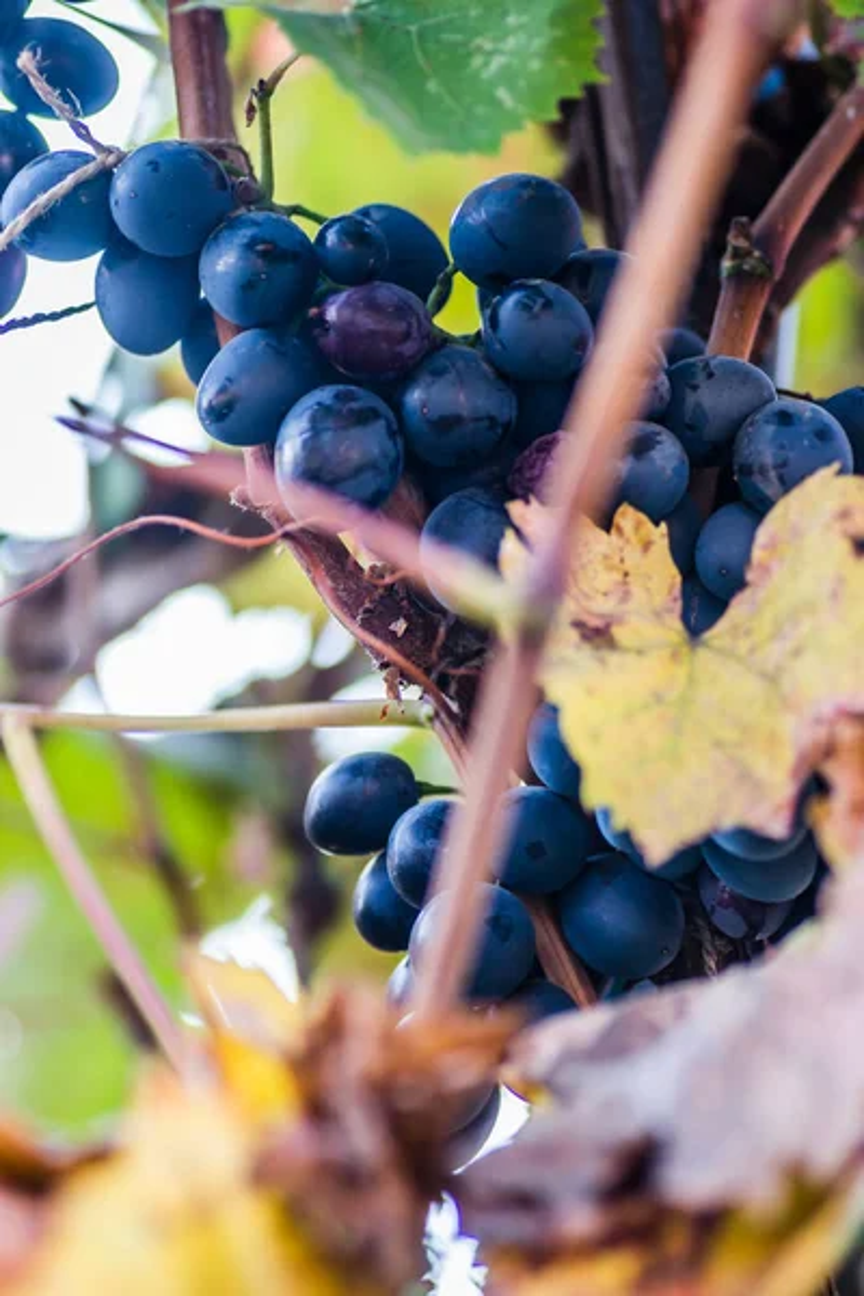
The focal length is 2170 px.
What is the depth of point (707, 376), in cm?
29.7
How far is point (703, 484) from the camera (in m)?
0.30
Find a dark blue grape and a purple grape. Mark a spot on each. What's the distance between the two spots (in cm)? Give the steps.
Dark blue grape: pixel (515, 230), depth ≈ 29.7 cm
Purple grape: pixel (372, 331), depth ≈ 28.5 cm
Offset across the image ≈ 2.5 cm
Depth offset = 29.7 - 28.5 = 1.2 cm
Straight-line distance = √(offset across the image² + depth offset²) = √(2.5² + 1.2²) = 2.8 cm
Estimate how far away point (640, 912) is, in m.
0.28
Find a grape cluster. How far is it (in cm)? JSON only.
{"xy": [560, 873], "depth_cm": 29.1}
